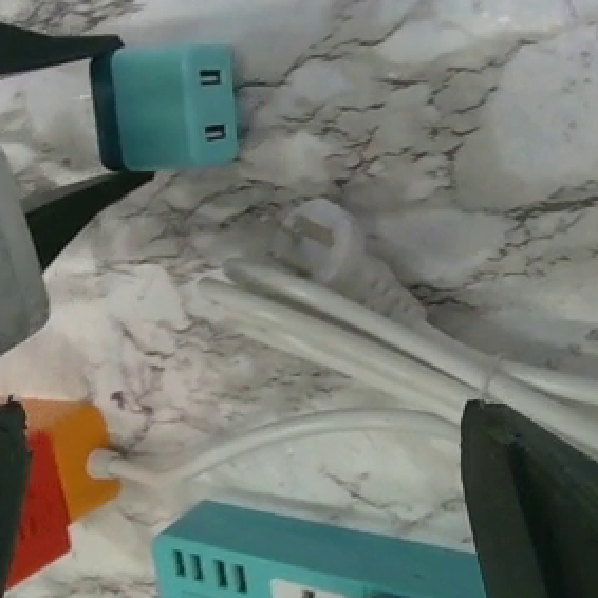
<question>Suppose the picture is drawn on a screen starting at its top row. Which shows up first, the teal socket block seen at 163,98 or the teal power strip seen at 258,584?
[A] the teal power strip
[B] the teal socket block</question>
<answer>[B]</answer>
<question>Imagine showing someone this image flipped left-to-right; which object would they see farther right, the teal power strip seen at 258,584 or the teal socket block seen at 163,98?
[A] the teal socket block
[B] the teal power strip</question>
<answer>[A]</answer>
